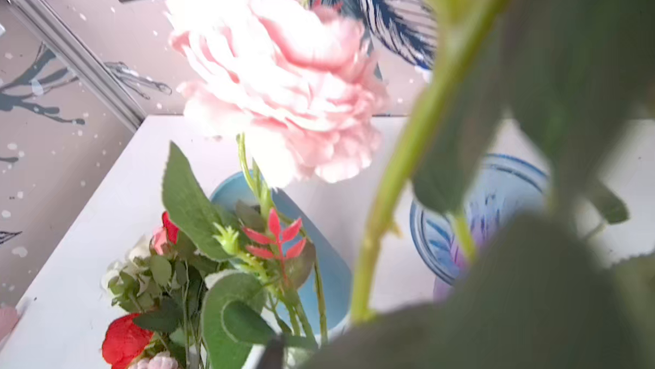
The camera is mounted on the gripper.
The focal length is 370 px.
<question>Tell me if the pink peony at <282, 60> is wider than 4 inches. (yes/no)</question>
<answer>No</answer>
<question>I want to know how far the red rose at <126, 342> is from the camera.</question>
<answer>Roughly 19 inches from the viewpoint.</answer>
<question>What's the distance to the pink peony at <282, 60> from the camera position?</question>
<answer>Estimated at 4 inches.</answer>
